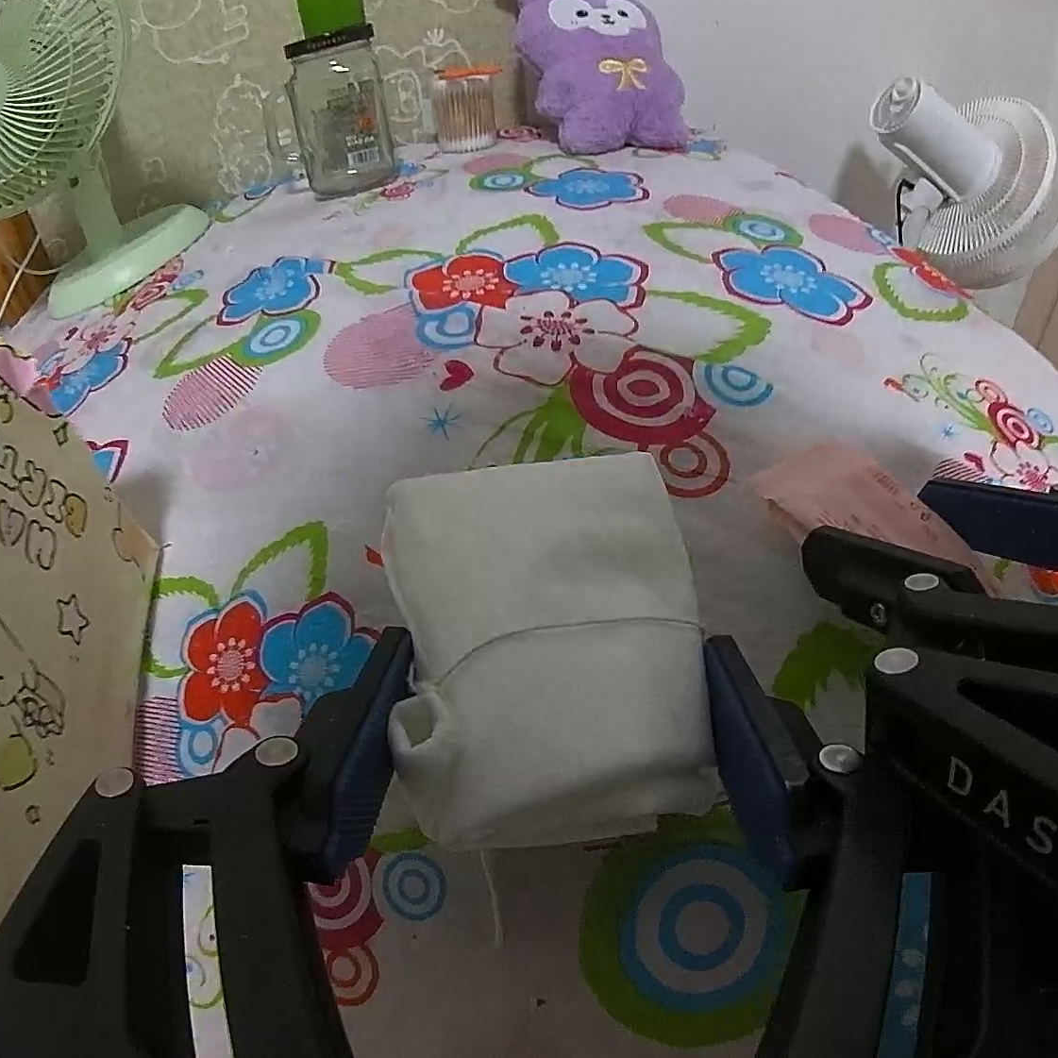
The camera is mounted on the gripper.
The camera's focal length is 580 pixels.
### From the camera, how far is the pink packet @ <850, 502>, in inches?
About 5.7 inches.

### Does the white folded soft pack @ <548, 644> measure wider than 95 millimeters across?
No.

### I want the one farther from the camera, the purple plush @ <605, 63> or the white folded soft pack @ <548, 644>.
It would be the purple plush.

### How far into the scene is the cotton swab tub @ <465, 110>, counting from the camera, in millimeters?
Maybe 431 millimeters.

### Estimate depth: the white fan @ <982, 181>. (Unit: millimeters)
Its depth is about 475 millimeters.

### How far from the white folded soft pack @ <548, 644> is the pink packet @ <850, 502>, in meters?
Approximately 0.096 meters.

